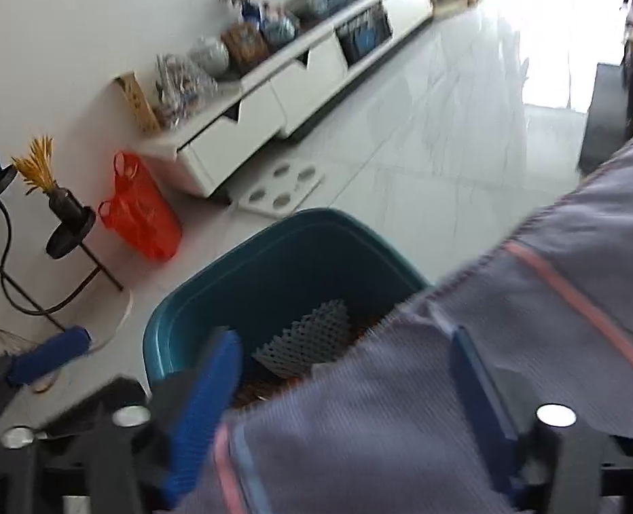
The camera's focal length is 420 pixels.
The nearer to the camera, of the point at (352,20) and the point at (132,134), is the point at (132,134).
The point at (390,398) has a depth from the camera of sixteen centimetres.
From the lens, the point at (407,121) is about one hundred sixty-eight centimetres away.
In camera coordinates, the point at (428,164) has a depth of one hundred forty-three centimetres.
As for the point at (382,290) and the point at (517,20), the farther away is the point at (517,20).
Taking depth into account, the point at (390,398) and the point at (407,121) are one hundred sixty-eight centimetres apart.
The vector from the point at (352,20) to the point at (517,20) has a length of one hundred fifteen centimetres.
